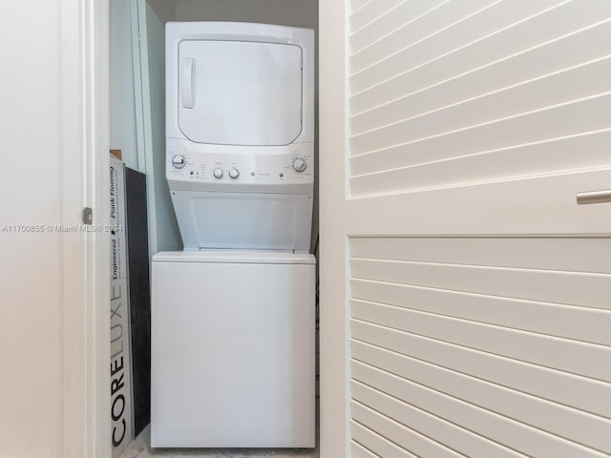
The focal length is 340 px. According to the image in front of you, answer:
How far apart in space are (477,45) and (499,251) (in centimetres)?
40

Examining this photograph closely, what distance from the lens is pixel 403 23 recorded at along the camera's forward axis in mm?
771

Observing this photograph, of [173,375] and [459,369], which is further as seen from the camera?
[173,375]

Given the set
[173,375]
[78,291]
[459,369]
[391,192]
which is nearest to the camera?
[459,369]

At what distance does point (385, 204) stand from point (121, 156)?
1.14 m

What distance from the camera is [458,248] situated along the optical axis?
0.68 meters

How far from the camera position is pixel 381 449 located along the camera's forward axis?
0.80 m

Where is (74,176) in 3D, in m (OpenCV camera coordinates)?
(-0.70, -0.16, 1.02)

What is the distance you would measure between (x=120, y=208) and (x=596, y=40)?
4.73 feet

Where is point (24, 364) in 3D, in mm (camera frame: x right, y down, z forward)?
(-861, 414, 1030)

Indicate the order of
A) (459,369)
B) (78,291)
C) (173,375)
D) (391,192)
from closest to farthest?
(459,369)
(391,192)
(78,291)
(173,375)

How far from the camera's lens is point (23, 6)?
1021 mm

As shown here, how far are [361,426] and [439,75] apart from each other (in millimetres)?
853

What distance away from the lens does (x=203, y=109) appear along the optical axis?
1435 mm

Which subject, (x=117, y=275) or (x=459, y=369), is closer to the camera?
(x=459, y=369)

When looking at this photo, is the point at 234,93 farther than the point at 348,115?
Yes

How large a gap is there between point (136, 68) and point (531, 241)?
1657 millimetres

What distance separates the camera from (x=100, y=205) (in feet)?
3.53

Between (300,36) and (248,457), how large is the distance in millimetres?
1702

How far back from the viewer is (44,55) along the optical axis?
3.37 feet

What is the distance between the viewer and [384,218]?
80 cm

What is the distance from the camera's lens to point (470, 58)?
660mm

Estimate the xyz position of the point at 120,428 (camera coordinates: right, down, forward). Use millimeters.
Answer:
(-693, 751, 1263)
